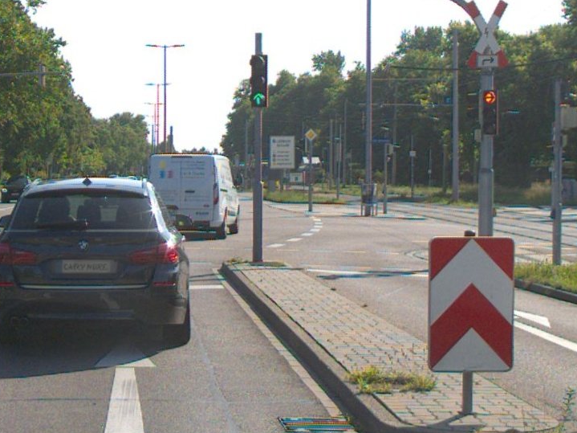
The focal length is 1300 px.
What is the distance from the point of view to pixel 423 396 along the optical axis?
813 centimetres

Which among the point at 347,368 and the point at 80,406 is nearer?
the point at 80,406

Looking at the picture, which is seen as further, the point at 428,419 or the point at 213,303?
the point at 213,303

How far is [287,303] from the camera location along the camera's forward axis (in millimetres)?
14306

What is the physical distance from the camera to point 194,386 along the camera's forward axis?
946cm

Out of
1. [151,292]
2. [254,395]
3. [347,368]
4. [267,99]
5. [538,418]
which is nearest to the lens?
[538,418]

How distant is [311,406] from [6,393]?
2.19m

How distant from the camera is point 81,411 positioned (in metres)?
8.32

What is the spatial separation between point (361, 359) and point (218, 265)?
1197 centimetres

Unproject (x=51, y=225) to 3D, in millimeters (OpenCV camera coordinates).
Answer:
(-1949, 71, 10570)

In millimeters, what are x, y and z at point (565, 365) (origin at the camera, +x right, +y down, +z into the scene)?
(2211, 1144, 10868)

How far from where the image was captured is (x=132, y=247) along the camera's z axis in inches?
420

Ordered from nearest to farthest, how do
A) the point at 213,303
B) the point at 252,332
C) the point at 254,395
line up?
the point at 254,395 → the point at 252,332 → the point at 213,303

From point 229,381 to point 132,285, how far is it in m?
1.38

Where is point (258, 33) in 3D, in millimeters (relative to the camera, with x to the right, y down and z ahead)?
(-498, -2824, 20963)

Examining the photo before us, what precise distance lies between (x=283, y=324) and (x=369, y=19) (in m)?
41.8

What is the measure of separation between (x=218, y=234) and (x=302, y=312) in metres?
17.7

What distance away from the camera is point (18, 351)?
37.0ft

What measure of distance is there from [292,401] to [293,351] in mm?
2515

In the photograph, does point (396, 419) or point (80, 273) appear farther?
point (80, 273)

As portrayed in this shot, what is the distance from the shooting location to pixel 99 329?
11.1 m

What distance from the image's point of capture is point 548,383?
985 cm

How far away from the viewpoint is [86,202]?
10730 millimetres
